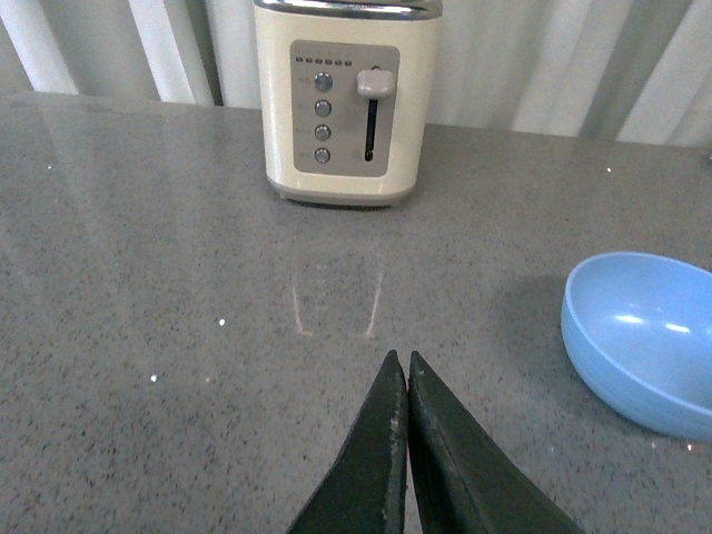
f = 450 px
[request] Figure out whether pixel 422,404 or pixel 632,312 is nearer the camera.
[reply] pixel 422,404
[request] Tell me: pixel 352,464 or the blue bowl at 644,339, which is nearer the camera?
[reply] pixel 352,464
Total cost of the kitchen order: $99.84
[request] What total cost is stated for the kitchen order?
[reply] $99.84
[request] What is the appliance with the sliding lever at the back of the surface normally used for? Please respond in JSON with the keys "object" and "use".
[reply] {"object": "toaster", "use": "toasting slices of bread"}
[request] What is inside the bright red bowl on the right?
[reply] The bowl is light blue, and it appears empty.
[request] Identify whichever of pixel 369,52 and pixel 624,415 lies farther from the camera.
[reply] pixel 369,52
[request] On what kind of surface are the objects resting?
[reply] The objects are resting on a dark grey, speckled countertop.
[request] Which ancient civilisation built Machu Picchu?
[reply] The Inca civilisation
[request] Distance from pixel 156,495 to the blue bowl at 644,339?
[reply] approximately 327 millimetres
